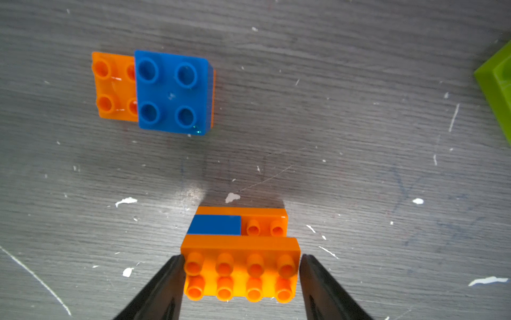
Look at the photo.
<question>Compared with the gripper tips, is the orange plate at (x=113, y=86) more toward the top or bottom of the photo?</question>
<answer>top</answer>
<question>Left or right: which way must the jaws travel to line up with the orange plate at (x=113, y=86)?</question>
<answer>left</answer>
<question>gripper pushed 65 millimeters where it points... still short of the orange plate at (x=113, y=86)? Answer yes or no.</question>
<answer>no</answer>
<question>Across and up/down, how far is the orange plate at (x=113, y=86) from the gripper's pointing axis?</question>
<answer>left by 74 millimeters / up by 78 millimeters</answer>
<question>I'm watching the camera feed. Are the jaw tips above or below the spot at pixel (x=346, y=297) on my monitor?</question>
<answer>above</answer>
